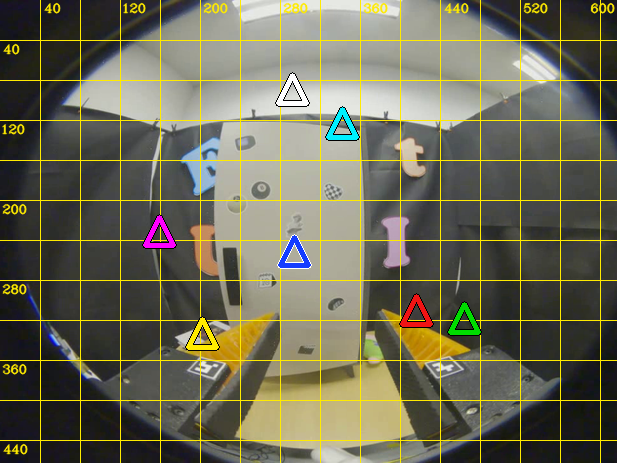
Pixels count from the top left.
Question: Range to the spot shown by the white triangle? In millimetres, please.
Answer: Approx. 1443 mm

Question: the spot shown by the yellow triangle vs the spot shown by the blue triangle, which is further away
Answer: The spot shown by the yellow triangle

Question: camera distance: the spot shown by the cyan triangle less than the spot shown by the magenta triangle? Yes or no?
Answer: Yes

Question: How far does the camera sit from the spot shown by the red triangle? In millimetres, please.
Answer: Approx. 1048 mm

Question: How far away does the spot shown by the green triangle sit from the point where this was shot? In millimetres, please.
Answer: Approx. 867 mm

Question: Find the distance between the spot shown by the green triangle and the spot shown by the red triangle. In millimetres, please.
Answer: Approx. 336 mm

